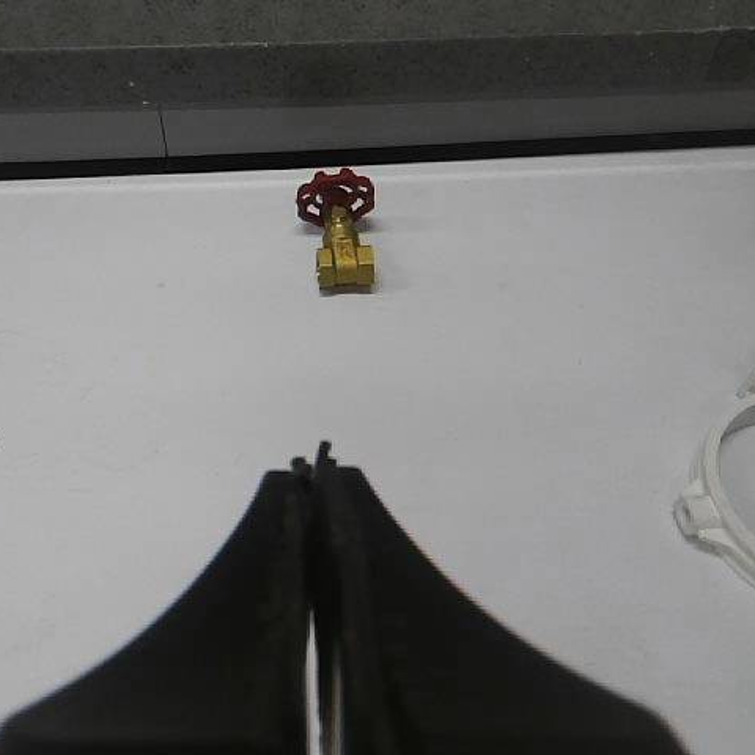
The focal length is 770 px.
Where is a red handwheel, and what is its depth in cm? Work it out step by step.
Location: (346, 189)
Endpoints: (298, 202), (373, 192)
Size in the image = √((373 - 298)² + (202 - 192)²) = 76 px
True size ≈ 4.8 cm
Distance from the camera = focal length × true size / size in the image = 770 × 4.8 / 76 = 48.6 cm
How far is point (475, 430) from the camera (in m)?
0.41
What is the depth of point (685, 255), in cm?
49.7
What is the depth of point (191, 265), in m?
0.49
